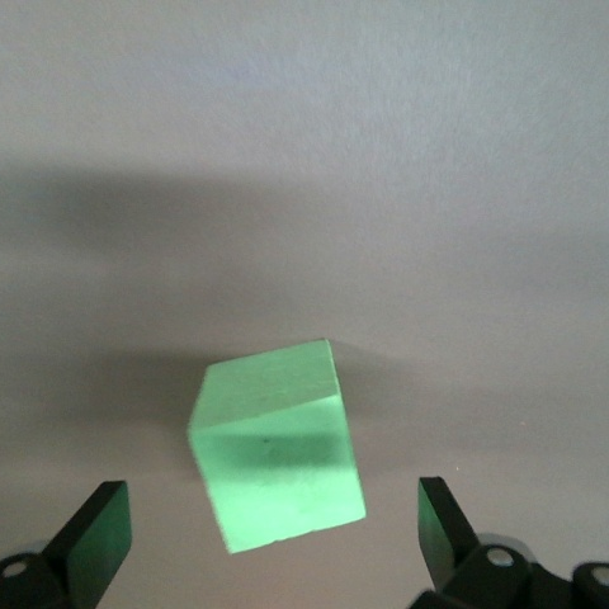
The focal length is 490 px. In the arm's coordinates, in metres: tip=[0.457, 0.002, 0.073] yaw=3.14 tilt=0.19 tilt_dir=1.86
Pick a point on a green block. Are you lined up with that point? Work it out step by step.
Green block: pixel (269, 432)
Going straight down, the gripper lands at: (274, 436)
Gap right in the image ≈ -0.002 m
Gap up in the image ≈ 0.002 m
Image right, in the arm's axes = (cos(yaw), sin(yaw)) = (cos(3.14), sin(3.14)) = (-1.000, 0.002)
Image up, in the arm's axes = (-sin(yaw), cos(yaw)) = (-0.002, -1.000)
Move = gap right * image right + gap up * image up = -0.002 * (-1.000, 0.002) + 0.002 * (-0.002, -1.000) = (0.002, -0.002) m
Goal = tip + move = (0.457, 0.002) + (0.002, -0.002) = (0.459, 0.000) m
Distance to move = sqrt(0.002^2 + (-0.002)^2) = 0.003 m
Lined up (within 0.02 m)? 0.003 < 0.02, so yes
